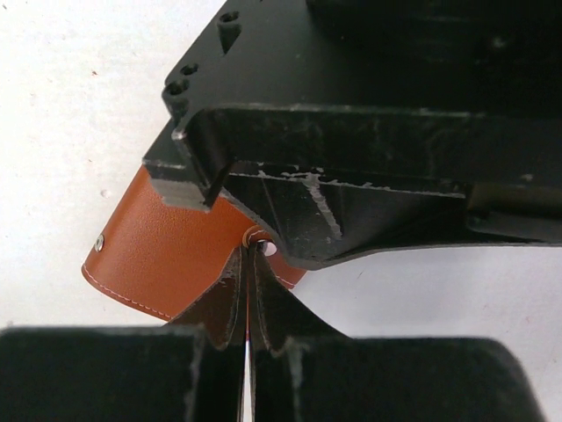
what is distance of the spot at (427,199) to the camera
Answer:
Around 9.1cm.
Who's farther from the camera here, the spot at (286,29) or the spot at (532,333)?
Answer:
The spot at (532,333).
How much greater is the camera distance to the spot at (553,343) than to the spot at (424,290)?
Answer:
Around 4.4cm.
Report the depth value at the spot at (477,298).
Answer:
Around 21.9cm.
